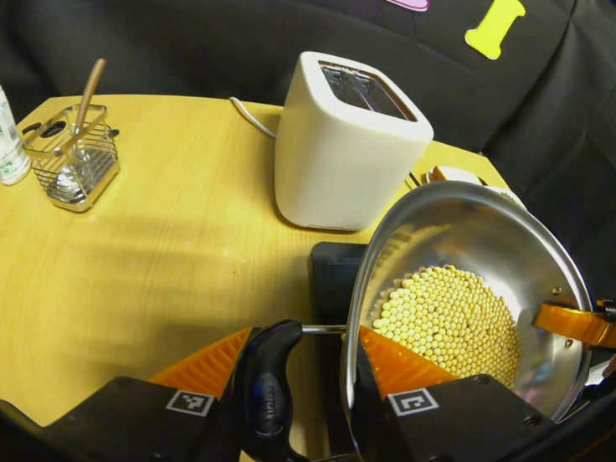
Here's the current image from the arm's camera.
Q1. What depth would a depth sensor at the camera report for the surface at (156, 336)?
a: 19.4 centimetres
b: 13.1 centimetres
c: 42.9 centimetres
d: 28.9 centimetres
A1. a

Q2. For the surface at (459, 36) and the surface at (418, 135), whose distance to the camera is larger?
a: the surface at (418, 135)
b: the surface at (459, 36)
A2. b

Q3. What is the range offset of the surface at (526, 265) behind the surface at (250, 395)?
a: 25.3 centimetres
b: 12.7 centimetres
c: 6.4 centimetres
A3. b

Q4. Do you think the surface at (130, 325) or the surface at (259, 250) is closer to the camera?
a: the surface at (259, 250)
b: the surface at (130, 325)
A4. b

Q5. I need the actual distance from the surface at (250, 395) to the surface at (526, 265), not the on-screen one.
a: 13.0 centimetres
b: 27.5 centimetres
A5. b

